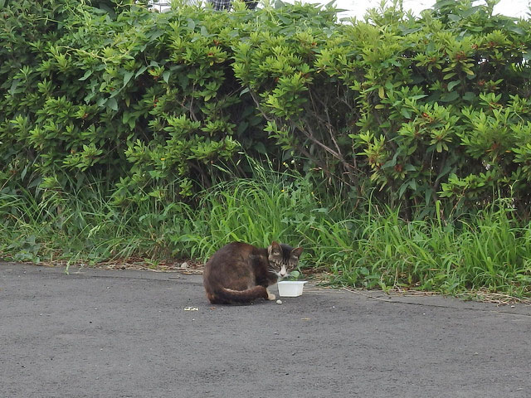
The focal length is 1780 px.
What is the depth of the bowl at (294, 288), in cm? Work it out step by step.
Edges: (277, 288), (303, 288)
Actual span: about 9.8 cm
Span in the image = 303 - 277 = 26 px
Depth = focal length * actual span / span in the image = 1780 * 9.8 / 26 = 670.9 cm
